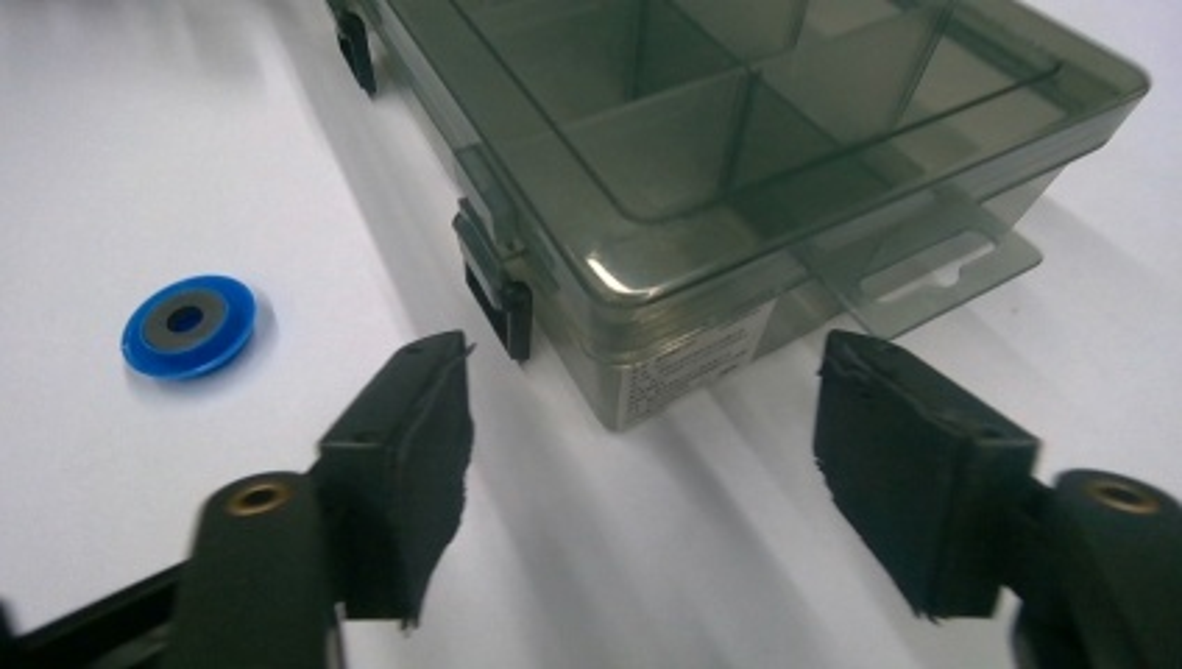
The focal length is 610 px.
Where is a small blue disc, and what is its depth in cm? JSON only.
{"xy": [185, 333], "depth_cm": 13.5}
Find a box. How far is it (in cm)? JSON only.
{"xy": [818, 143], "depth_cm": 12.1}
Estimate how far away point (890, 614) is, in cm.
11.2
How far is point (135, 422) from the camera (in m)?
0.132
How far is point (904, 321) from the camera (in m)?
0.107
